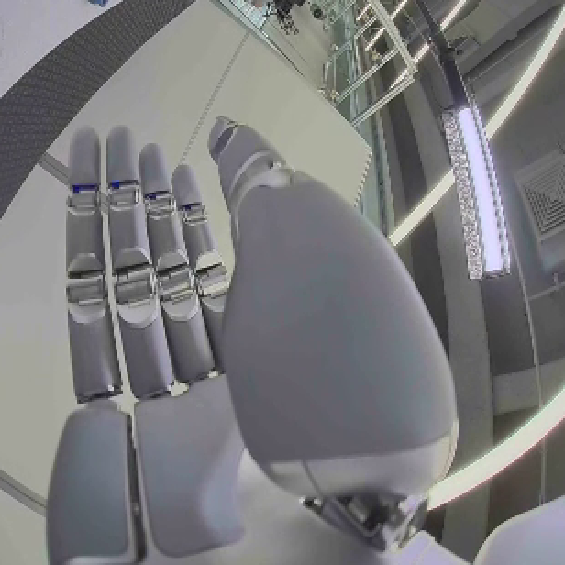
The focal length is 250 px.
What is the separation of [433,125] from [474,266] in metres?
2.746

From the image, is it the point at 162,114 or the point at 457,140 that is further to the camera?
the point at 162,114

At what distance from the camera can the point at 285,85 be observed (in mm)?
1183

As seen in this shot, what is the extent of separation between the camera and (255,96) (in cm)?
119.2

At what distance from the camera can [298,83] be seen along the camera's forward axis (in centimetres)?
118.6

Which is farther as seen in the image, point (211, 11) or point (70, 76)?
point (211, 11)

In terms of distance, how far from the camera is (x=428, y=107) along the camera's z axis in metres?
2.485

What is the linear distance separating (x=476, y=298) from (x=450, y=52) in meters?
2.022

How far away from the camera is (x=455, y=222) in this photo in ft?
7.034

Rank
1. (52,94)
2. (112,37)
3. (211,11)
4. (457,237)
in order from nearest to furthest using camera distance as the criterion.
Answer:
(52,94)
(112,37)
(211,11)
(457,237)

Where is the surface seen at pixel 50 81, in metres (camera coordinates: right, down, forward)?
(-0.267, -0.172, 0.163)

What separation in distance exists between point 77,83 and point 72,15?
12.8 centimetres

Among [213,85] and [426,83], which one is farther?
[426,83]

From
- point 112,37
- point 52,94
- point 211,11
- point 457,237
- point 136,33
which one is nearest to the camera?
point 52,94

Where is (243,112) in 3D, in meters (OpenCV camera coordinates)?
(-0.211, -0.744, 1.218)

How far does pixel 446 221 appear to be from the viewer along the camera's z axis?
2.231 m

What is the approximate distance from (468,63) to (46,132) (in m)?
4.402

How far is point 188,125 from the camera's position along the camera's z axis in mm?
1203

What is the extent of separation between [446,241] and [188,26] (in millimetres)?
2613

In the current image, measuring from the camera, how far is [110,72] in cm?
30.9

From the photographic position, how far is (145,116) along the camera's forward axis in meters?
1.011

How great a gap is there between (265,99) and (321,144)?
0.385m

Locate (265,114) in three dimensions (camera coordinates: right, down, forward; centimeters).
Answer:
(-8.8, -73.4, 122.9)
